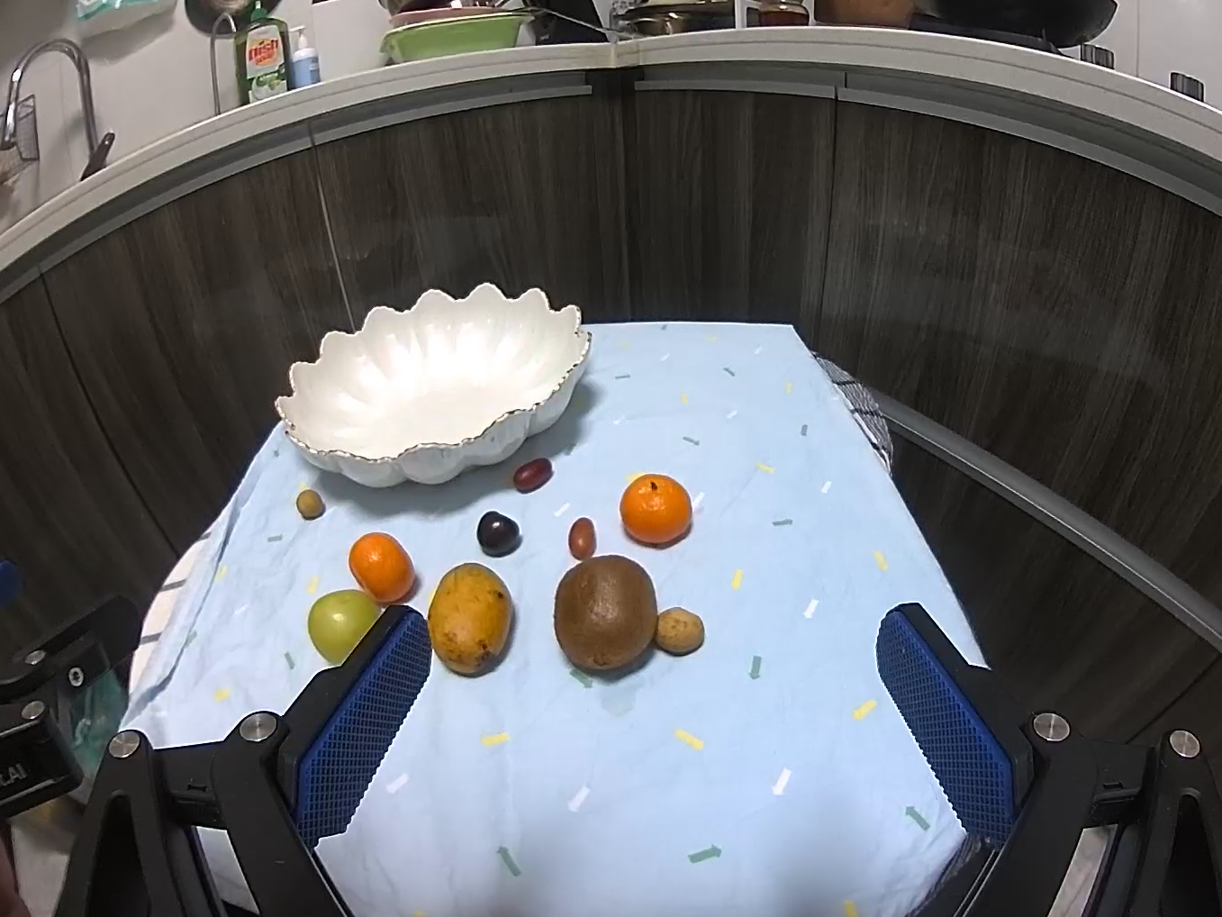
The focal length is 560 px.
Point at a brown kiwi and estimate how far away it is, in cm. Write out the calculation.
Location: (607, 593)
Edge pixels: (555, 612), (656, 612)
Apparent size = 656 - 555 = 101 px
Real size ≈ 5.2 cm
Distance from the camera = focal length × real size / apparent size = 560 × 5.2 / 101 = 28.8 cm
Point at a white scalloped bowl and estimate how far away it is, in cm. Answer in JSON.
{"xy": [442, 385], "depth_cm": 52.9}
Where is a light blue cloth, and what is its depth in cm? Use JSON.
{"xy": [542, 849], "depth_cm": 20.1}
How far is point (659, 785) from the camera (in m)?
0.229
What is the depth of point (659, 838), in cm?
20.6
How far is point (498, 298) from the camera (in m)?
0.548
